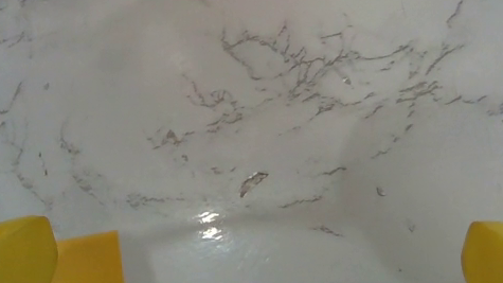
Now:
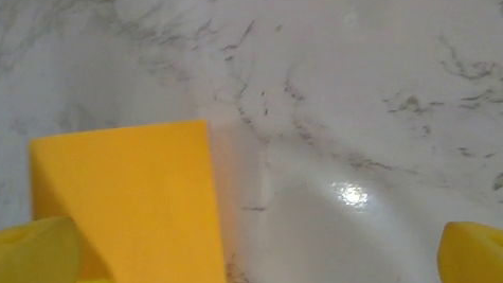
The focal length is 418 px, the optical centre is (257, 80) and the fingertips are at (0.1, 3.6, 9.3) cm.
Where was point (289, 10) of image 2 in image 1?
[54, 66]
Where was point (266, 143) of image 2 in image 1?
[50, 205]
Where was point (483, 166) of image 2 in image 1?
[230, 180]
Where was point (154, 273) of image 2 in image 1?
out of view
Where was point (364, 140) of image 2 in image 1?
[138, 179]
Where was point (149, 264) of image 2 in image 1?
out of view
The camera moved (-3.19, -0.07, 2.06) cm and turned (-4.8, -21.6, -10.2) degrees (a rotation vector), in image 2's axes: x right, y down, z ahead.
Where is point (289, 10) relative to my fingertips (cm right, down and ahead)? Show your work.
In image 1: (54, 66)
Lens distortion: small
With the camera's turn undone = (54, 66) rotated by (4.8, 21.6, 10.2) degrees = (232, 14)
Disparity in x = 232 - 289 = -57 px
Pixels from centre = 232 - 257 = -25 px
Depth = (focal length * move right - pixels from centre * move ahead) / disparity = (418 * (-3.19) - (-25) * 2.06) / (-57) = (-1333.42 - (-51.5)) / (-57) = -1281.92 / (-57) = 22.5 cm
Right of the camera = (x - centre x) * depth / focal length = (289 - 257) * 22.5 / 418 = 1.7 cm
Down from the camera = (y - centre y) * depth / focal length = (10 - 80) * 22.5 / 418 = -3.8 cm
From the fingertips = (right, down, depth) - fingertips = (1.7, -3.8, 22.5) - (0.1, 3.6, 9.3) = (1.6, -7.4, 13.2) cm
Between the fingers? no
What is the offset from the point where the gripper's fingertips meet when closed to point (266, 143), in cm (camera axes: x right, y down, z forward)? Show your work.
In image 1: (50, 205)
Lens distortion: small
With the camera's turn undone = (50, 205) rotated by (4.8, 21.6, 10.2) degrees = (210, 136)
Disparity in x = 210 - 266 = -56 px
Pixels from centre = 210 - 257 = -47 px
Depth = (focal length * move right - pixels from centre * move ahead) / disparity = (418 * (-3.19) - (-47) * 2.06) / (-56) = (-1333.42 - (-96.82)) / (-56) = -1236.6 / (-56) = 22.1 cm
Right of the camera = (x - centre x) * depth / focal length = (266 - 257) * 22.1 / 418 = 0.5 cm
Down from the camera = (y - centre y) * depth / focal length = (143 - 80) * 22.1 / 418 = 3.3 cm
From the fingertips = (right, down, depth) - fingertips = (0.5, 3.3, 22.1) - (0.1, 3.6, 9.3) = (0.4, -0.3, 12.8) cm
Between the fingers? no
